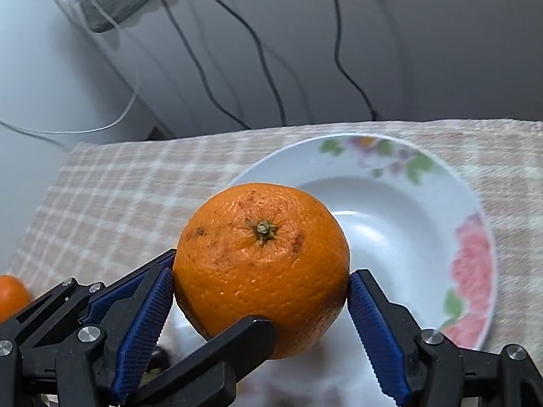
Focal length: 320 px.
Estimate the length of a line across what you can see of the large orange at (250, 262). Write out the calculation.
Actual span ~ 6.5 cm
Opposite edges: (179, 242), (346, 291)
Span in pixels = sqrt((346 - 179)**2 + (291 - 242)**2) = 174 px
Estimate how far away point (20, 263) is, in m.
0.361
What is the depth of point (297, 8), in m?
0.345
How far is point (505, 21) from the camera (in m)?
0.238
